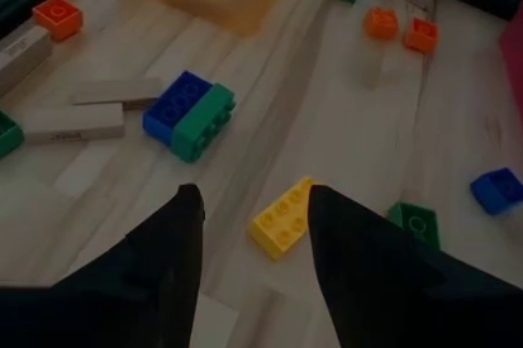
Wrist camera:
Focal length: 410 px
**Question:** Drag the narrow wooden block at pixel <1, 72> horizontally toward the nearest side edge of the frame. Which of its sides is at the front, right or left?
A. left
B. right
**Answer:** A. left

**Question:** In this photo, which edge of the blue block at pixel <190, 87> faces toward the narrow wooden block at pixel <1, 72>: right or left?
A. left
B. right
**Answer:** A. left

